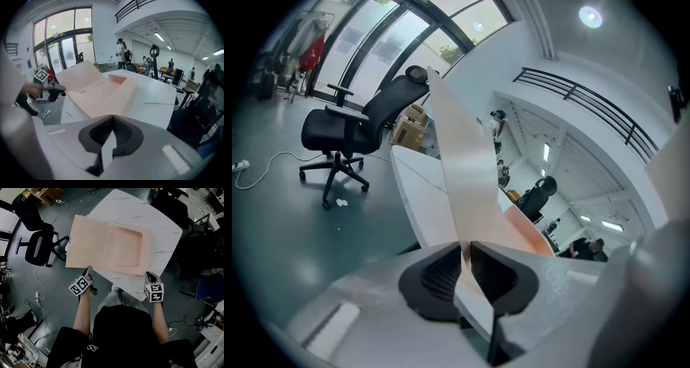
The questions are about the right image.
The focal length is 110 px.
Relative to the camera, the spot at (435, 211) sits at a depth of 6.8 in.
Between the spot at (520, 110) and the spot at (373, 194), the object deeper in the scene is the spot at (520, 110).
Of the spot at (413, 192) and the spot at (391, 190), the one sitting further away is the spot at (391, 190).
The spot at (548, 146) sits 94.8 in from the camera.
